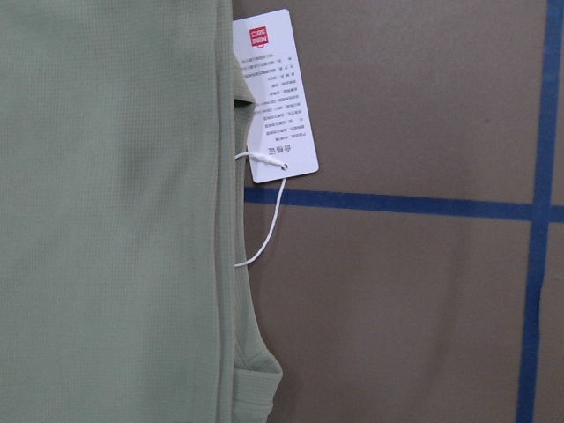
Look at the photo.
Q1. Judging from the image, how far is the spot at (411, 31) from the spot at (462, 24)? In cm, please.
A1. 2.9 cm

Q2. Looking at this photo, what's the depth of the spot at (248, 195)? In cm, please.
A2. 24.9 cm

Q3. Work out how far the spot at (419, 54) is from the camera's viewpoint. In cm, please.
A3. 24.1 cm

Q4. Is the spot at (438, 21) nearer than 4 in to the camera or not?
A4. nope

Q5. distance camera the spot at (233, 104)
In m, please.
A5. 0.240 m

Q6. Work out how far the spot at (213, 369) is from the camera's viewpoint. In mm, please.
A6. 244 mm

